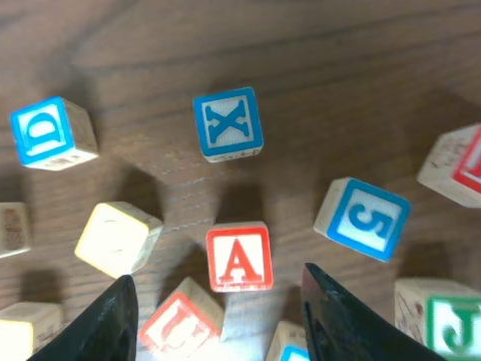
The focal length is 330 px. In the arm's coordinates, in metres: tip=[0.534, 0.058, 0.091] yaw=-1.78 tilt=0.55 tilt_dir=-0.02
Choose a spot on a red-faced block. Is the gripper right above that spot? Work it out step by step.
Red-faced block: at (237, 242)
Spot straight below the gripper: (223, 266)
Gap right in the image ≈ 0.007 m
Gap up in the image ≈ 0.011 m
Image right, in the arm's axes = (cos(yaw), sin(yaw)) = (cos(-1.78), sin(-1.78)) = (-0.208, -0.978)
Image up, in the arm's axes = (-sin(yaw), cos(yaw)) = (0.978, -0.208)
Move = gap right × image right + gap up × image up = 0.007 × (-0.208, -0.978) + 0.011 × (0.978, -0.208) = (0.009, -0.009) m
Target = tip + move = (0.534, 0.058) + (0.009, -0.009) = (0.543, 0.049) m
Length of the move = √(0.009² + (-0.009)²) = 0.013 m
Lined up (within 0.02 m)? 0.013 < 0.02, so yes
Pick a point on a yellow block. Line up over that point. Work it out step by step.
Yellow block: at (122, 231)
Spot straight below the gripper: (223, 266)
Gap right in the image ≈ -0.050 m
Gap up in the image ≈ 0.015 m
Image right, in the arm's axes = (cos(yaw), sin(yaw)) = (cos(-1.78), sin(-1.78)) = (-0.208, -0.978)
Image up, in the arm's axes = (-sin(yaw), cos(yaw)) = (0.978, -0.208)
Move = gap right × image right + gap up × image up = -0.050 × (-0.208, -0.978) + 0.015 × (0.978, -0.208) = (0.025, 0.046) m
Target = tip + move = (0.534, 0.058) + (0.025, 0.046) = (0.559, 0.104) m
Length of the move = √(0.025² + 0.046²) = 0.052 m
Lined up before the move (within 0.02 m)? 0.052 ≥ 0.02, so no
